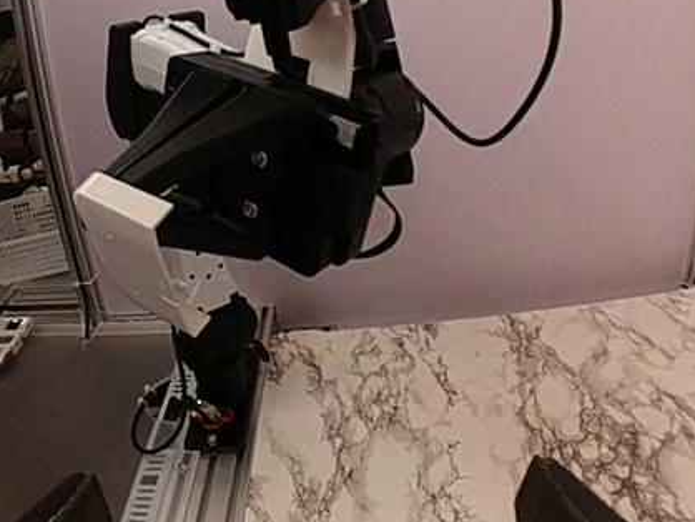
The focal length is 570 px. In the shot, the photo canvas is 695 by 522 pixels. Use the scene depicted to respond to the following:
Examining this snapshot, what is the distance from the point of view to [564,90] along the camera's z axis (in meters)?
0.760

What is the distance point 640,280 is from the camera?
0.904 metres

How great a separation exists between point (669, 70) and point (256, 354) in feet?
2.439

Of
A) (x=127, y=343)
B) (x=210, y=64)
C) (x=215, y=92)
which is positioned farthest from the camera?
(x=127, y=343)

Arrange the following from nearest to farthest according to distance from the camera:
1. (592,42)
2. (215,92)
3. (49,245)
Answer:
(215,92) < (592,42) < (49,245)

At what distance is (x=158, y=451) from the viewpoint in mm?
610

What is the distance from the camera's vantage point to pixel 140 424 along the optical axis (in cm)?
65.1

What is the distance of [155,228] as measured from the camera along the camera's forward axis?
0.507ft

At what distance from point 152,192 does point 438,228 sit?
693mm

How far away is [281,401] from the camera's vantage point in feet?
2.261

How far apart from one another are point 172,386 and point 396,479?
0.325 m

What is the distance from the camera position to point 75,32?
0.689 metres

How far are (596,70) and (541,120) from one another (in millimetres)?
114

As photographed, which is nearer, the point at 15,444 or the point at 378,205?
the point at 15,444

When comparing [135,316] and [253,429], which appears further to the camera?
[135,316]

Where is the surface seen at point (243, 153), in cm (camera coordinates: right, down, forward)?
(-3.8, -3.9, 20.4)

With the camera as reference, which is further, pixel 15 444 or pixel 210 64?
pixel 15 444

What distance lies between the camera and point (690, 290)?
0.823 meters

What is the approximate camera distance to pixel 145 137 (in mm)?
185

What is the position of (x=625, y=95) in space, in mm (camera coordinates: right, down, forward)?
(423, -239, 769)

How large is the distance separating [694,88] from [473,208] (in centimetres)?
41.8

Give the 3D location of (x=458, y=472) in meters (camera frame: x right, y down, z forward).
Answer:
(0.117, 0.221, 0.565)

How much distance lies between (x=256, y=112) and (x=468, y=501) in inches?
18.43
